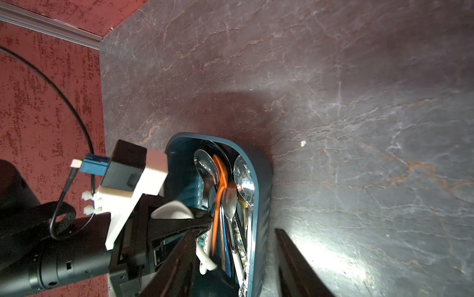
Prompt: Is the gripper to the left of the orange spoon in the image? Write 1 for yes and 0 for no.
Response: 0

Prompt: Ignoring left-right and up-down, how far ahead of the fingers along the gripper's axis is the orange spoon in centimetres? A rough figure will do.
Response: 12cm

